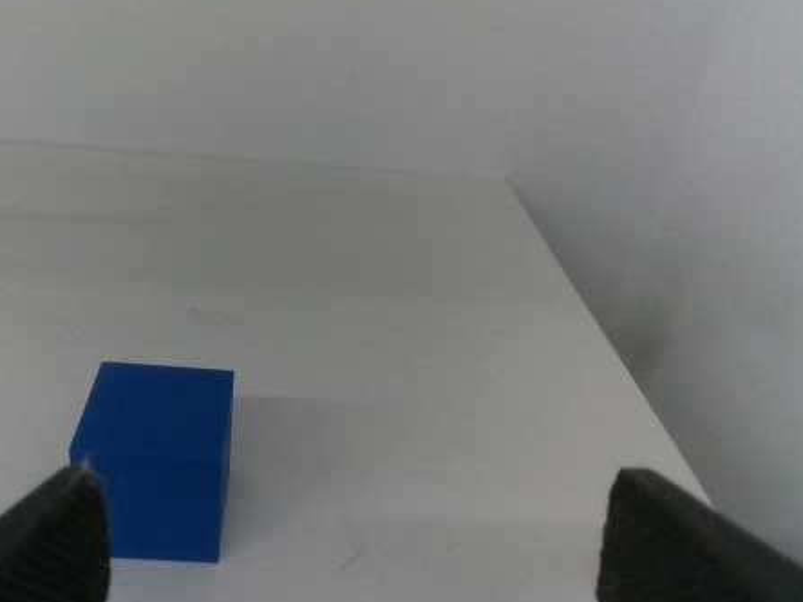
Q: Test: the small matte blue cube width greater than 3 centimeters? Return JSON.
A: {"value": true}
